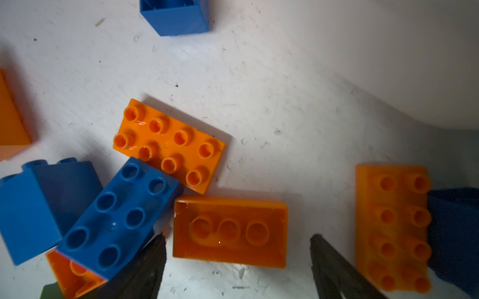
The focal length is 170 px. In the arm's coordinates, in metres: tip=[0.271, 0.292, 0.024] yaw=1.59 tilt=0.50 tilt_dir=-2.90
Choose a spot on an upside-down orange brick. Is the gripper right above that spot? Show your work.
Upside-down orange brick: at (231, 230)
Where the gripper would land: (237, 240)
Error right in the image ≈ -0.003 m
Error up in the image ≈ 0.004 m
Image right, in the arm's axes = (cos(yaw), sin(yaw)) = (cos(1.59), sin(1.59)) = (-0.019, 1.000)
Image up, in the arm's axes = (-sin(yaw), cos(yaw)) = (-1.000, -0.019)
Move = error right * image right + error up * image up = -0.003 * (-0.019, 1.000) + 0.004 * (-1.000, -0.019) = (-0.004, -0.003) m
Target = tip + move = (0.271, 0.292) + (-0.004, -0.003) = (0.267, 0.289) m
Distance to move = sqrt((-0.004)^2 + (-0.003)^2) = 0.005 m
Lined up (within 0.02 m)? 0.005 < 0.02, so yes
